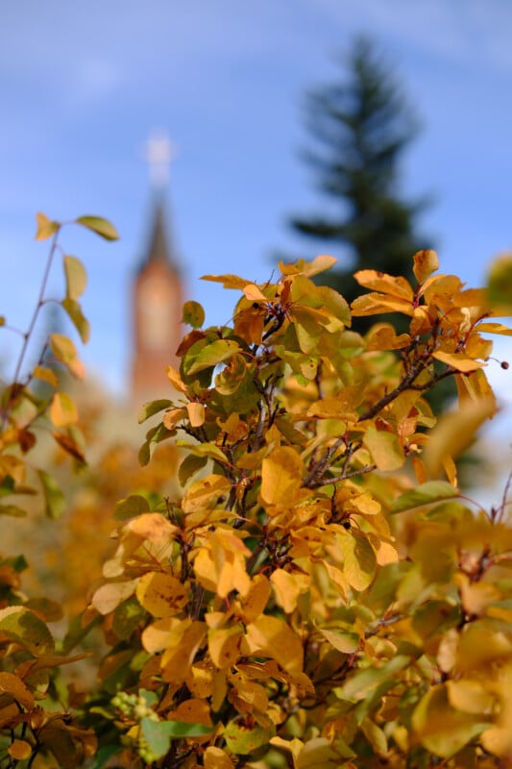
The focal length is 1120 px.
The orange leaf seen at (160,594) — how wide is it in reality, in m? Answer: 0.029
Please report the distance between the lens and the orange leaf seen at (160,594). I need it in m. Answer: 0.741
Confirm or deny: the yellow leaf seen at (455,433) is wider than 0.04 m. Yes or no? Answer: no
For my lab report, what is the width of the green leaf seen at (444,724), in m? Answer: 0.035
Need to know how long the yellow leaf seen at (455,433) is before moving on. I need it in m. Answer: 0.049
